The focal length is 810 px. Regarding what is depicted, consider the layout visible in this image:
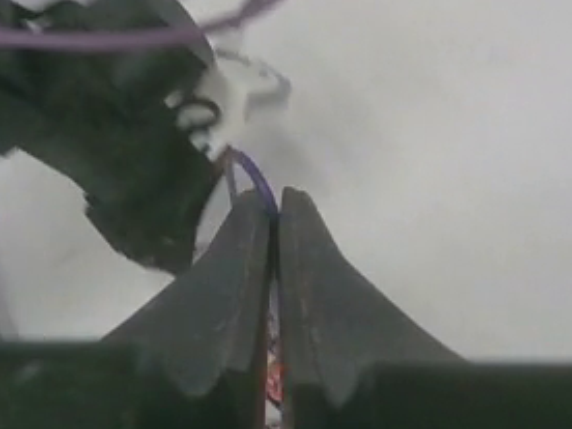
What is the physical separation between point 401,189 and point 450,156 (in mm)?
51

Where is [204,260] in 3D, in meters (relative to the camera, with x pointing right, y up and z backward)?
(-0.011, -0.006, -0.109)

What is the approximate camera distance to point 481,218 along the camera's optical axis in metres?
0.64

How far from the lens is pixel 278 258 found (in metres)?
0.11

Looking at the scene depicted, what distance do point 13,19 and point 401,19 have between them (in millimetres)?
449

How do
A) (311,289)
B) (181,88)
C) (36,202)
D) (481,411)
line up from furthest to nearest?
(36,202), (181,88), (311,289), (481,411)

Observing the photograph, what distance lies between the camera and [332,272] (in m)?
0.10

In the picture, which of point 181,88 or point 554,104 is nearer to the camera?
point 181,88

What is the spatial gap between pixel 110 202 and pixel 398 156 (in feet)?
0.91

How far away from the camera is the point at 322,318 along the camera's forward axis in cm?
8.8

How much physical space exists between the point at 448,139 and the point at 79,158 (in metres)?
0.34

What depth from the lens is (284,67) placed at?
0.75 metres

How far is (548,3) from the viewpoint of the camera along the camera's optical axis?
0.74m

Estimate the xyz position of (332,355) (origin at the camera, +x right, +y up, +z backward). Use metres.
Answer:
(0.004, -0.013, -0.078)

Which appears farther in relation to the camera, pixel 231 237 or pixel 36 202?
pixel 36 202

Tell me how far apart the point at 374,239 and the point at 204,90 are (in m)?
0.23

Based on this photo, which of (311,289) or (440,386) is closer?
(440,386)

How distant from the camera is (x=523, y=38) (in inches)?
28.36

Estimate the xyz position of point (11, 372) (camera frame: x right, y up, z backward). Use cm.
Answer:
(-1.1, -0.6, -3.4)

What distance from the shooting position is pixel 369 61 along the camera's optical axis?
0.74 meters

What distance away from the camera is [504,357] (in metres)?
0.58

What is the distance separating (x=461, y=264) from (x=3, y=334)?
373 millimetres

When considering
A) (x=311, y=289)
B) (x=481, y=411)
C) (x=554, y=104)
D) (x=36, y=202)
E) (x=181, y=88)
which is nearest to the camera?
(x=481, y=411)
